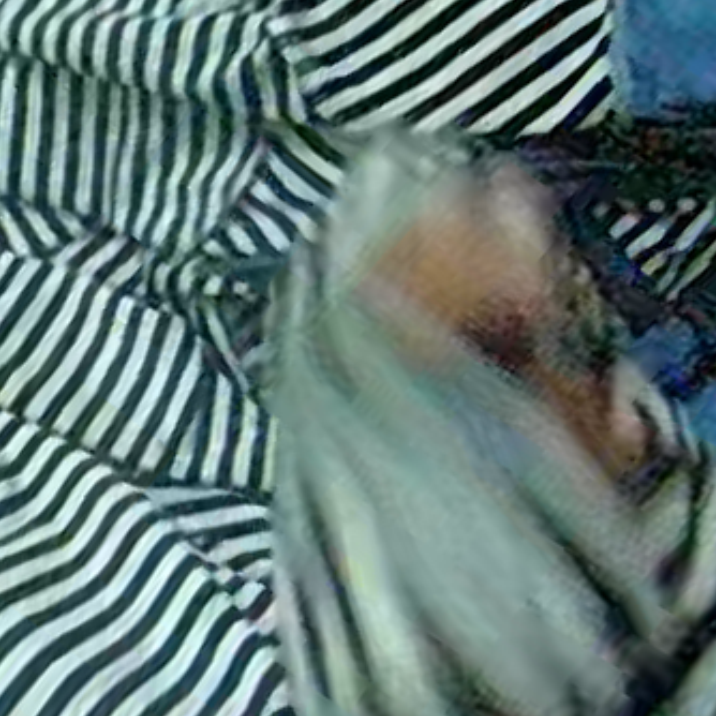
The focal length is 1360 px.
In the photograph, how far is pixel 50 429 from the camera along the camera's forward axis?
22.80 inches

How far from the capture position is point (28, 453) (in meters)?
0.566

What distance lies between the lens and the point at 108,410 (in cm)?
59.3

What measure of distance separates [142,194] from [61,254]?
55 mm

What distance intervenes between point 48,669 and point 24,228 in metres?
0.253

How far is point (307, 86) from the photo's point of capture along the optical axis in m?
0.559

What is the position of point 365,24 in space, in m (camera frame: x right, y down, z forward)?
(0.003, -0.143, 0.581)

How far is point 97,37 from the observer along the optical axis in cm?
59.3

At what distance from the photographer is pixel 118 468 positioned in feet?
1.900

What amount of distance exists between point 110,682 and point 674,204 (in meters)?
0.326

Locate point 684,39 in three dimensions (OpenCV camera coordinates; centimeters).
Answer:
(13.6, -13.4, 58.4)

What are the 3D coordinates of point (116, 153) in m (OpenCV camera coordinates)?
(-0.112, -0.095, 0.622)

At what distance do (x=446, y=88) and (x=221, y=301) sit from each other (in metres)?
0.139

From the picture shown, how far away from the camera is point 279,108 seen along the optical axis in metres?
0.569

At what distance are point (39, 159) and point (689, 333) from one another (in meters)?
0.317

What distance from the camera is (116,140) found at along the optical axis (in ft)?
2.036

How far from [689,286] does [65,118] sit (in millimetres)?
300

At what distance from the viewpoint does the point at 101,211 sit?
0.640m
